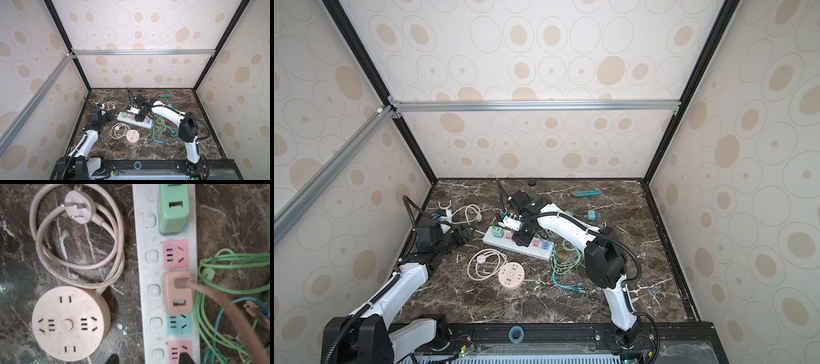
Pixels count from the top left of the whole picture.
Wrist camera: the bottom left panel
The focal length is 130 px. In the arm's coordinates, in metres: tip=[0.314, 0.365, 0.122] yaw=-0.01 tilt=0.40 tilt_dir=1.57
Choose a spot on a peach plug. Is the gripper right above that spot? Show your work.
Peach plug: pixel (178, 293)
Spot straight below the gripper: (148, 323)
Offset right in the picture ≈ 0.030 m
Offset up in the picture ≈ 0.043 m
Picture right, in the arm's axes = (cos(yaw), sin(yaw)) = (cos(-0.01), sin(-0.01)) = (1.000, -0.010)
Picture up, in the arm's axes = (-sin(yaw), cos(yaw)) = (0.010, 1.000)
Move = offset right · picture right + offset up · picture up = 0.030 · (1.000, -0.010) + 0.043 · (0.010, 1.000) = (0.030, 0.043) m
New position = tip + move = (0.314, 0.365) + (0.030, 0.043) = (0.344, 0.408) m
Length of the move = √(0.030² + 0.043²) = 0.052 m
Lined up (within 0.02 m)? 0.052 ≥ 0.02, so no
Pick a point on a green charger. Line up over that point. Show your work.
Green charger: pixel (173, 209)
Spot straight below the gripper: (148, 323)
Offset right in the picture ≈ 0.024 m
Offset up in the picture ≈ 0.115 m
Picture right, in the arm's axes = (cos(yaw), sin(yaw)) = (cos(-0.01), sin(-0.01)) = (1.000, -0.010)
Picture up, in the arm's axes = (-sin(yaw), cos(yaw)) = (0.010, 1.000)
Move = offset right · picture right + offset up · picture up = 0.024 · (1.000, -0.010) + 0.115 · (0.010, 1.000) = (0.025, 0.115) m
New position = tip + move = (0.314, 0.365) + (0.025, 0.115) = (0.339, 0.480) m
Length of the move = √(0.025² + 0.115²) = 0.118 m
Lined up to begin with (within 0.02 m)? 0.118 ≥ 0.02, so no
